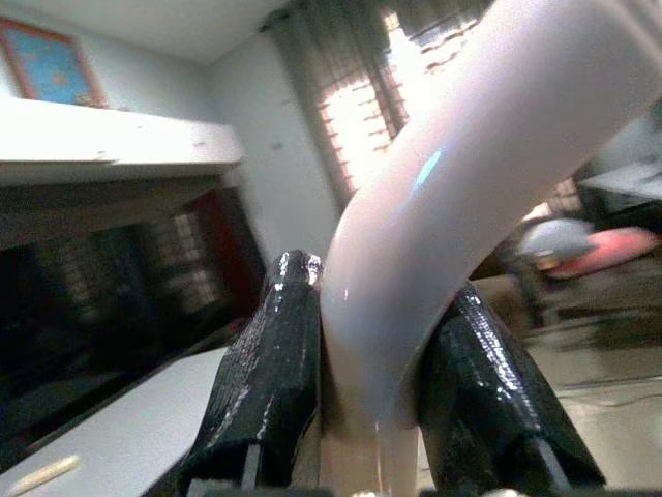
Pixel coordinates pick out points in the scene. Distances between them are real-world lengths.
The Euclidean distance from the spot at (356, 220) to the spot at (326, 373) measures 1 inch.
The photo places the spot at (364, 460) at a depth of 3 inches.
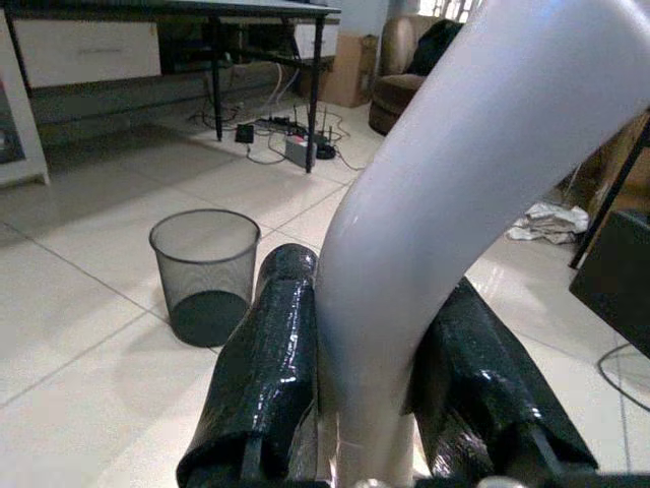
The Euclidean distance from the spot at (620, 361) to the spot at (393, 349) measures 48 inches.
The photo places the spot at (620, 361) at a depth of 39 inches.
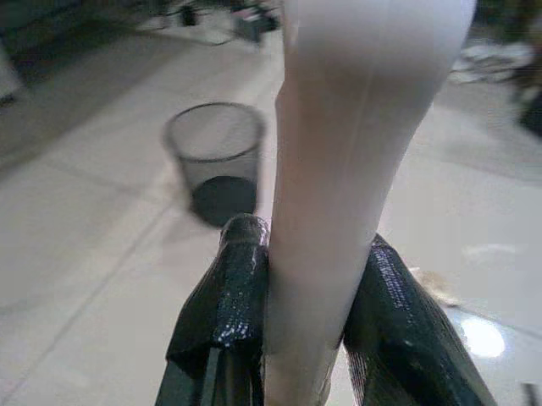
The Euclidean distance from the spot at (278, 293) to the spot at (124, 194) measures 38 inches.
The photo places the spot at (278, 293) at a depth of 3 inches.
